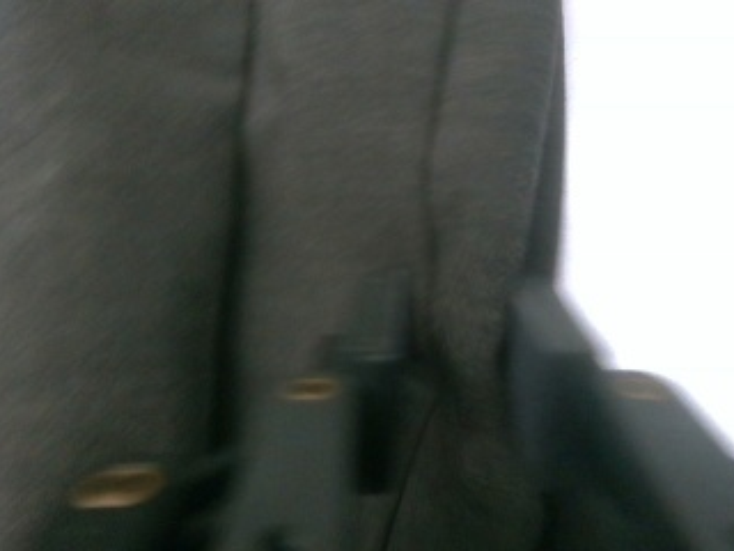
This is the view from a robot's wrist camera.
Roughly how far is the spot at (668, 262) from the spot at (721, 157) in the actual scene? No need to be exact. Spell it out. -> three centimetres
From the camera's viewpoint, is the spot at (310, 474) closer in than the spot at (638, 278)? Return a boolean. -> true
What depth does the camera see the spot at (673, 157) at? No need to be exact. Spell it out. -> twelve centimetres
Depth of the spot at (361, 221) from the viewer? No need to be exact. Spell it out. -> twelve centimetres
